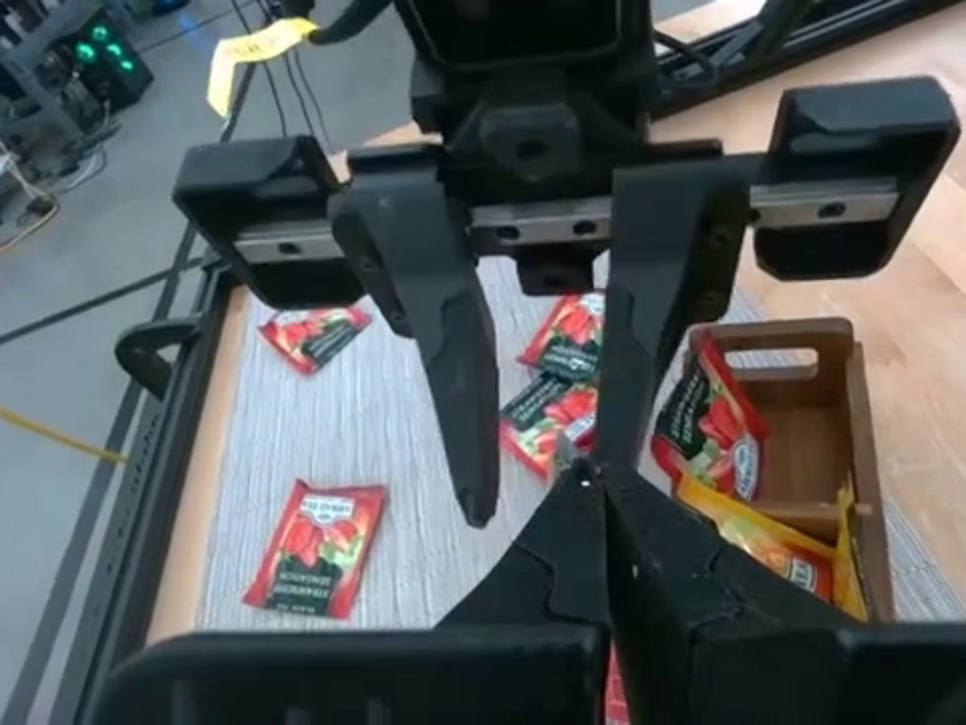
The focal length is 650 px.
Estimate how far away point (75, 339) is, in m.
2.392
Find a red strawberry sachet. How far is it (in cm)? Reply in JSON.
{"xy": [711, 429], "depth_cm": 27.7}
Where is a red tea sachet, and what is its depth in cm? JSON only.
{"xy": [316, 552], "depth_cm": 36.1}
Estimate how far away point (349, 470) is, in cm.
39.9
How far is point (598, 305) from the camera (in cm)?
41.3
